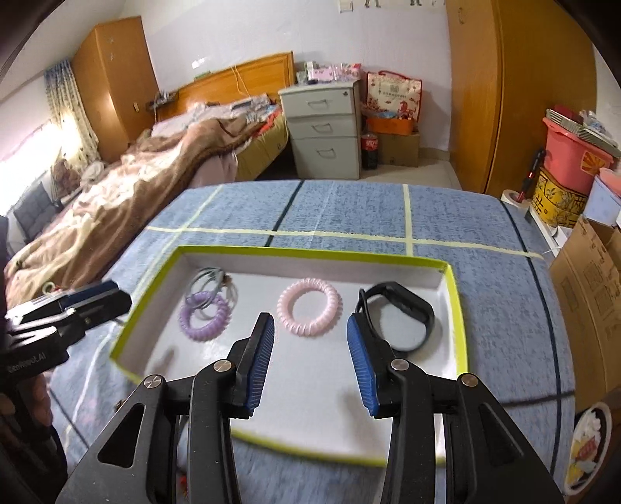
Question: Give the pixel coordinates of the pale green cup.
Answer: This image doesn't seem to have a pale green cup in it.

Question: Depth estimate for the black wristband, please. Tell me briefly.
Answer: Estimated at 179 mm.

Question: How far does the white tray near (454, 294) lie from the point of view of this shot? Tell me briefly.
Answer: It's about 153 mm away.

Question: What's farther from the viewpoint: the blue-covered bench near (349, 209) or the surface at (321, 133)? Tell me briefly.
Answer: The surface at (321, 133) is the farther one.

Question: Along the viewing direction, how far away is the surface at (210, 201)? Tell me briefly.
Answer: The camera is 367 mm from the surface at (210, 201).

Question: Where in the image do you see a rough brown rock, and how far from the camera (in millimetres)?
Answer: I can't spot any rough brown rock.

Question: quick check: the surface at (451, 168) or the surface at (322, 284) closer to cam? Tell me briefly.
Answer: Looks like the surface at (322, 284).

